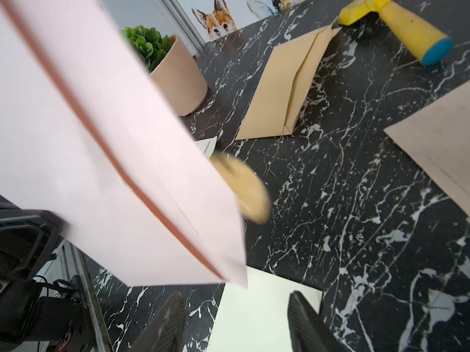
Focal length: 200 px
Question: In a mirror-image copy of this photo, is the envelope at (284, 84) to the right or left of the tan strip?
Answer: Left.

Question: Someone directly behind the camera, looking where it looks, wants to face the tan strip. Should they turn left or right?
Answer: Left.

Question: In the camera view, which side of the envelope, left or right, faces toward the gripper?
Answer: Left.

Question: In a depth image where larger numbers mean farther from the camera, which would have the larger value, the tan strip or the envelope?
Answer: The envelope.

